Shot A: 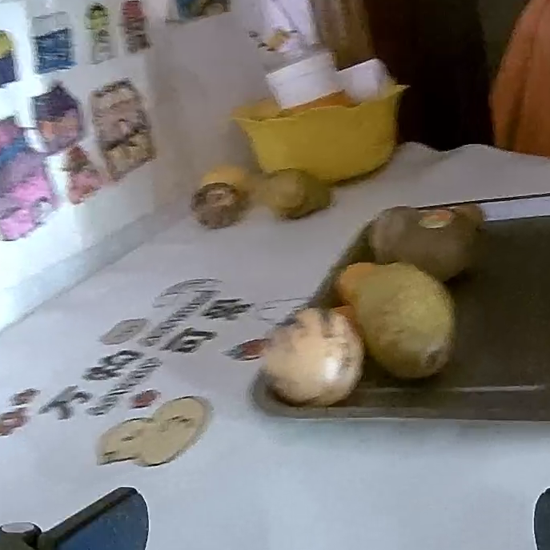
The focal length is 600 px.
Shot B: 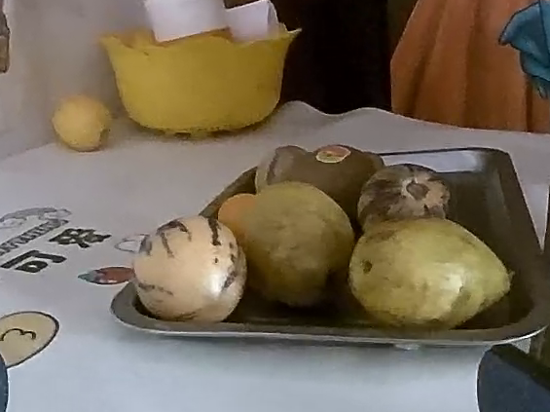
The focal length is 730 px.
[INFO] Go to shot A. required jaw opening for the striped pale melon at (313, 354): 5 centimetres
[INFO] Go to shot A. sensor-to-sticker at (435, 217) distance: 41 centimetres
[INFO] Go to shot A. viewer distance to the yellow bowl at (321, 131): 62 centimetres
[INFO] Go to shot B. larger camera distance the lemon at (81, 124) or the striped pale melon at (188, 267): the lemon
